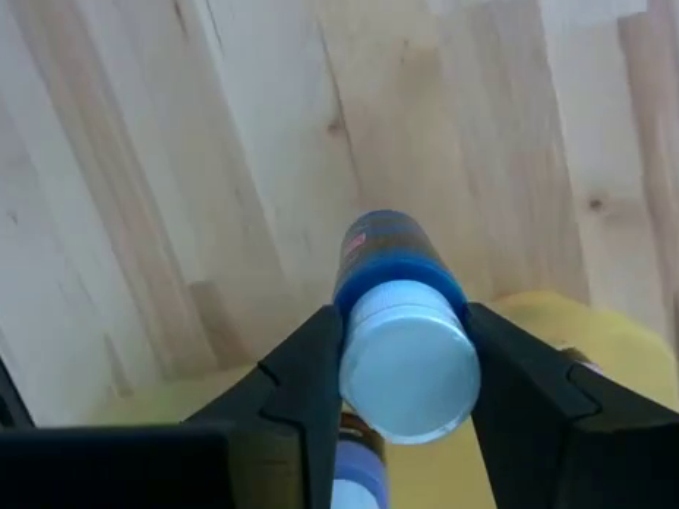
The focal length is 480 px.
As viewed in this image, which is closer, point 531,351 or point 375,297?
point 531,351

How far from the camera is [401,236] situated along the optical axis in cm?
13.8

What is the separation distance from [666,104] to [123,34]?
229mm

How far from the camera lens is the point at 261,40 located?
194 mm

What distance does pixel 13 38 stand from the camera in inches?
7.78

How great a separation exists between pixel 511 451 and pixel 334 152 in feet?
0.492

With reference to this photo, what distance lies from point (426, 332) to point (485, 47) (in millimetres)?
150

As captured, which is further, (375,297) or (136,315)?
(136,315)

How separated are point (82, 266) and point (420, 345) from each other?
186 millimetres

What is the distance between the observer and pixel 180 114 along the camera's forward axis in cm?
20.3

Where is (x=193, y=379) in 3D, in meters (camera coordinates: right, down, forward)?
(-0.069, 0.060, 0.233)

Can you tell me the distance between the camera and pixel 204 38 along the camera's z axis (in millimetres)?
195

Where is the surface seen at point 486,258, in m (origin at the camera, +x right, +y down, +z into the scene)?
(0.067, 0.002, 0.213)

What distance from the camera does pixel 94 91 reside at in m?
0.202

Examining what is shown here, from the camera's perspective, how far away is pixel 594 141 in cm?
19.9

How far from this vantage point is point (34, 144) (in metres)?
0.208

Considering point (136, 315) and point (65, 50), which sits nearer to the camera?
point (65, 50)

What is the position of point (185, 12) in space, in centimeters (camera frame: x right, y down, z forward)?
(-6.2, -9.7, 19.3)

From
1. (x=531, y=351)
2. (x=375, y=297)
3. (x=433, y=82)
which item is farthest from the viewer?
(x=433, y=82)

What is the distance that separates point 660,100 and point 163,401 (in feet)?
0.862

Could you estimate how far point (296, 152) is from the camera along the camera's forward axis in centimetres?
20.5

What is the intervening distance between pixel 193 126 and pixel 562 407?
0.602ft

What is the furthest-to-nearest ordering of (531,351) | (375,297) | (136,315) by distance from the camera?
(136,315) → (375,297) → (531,351)
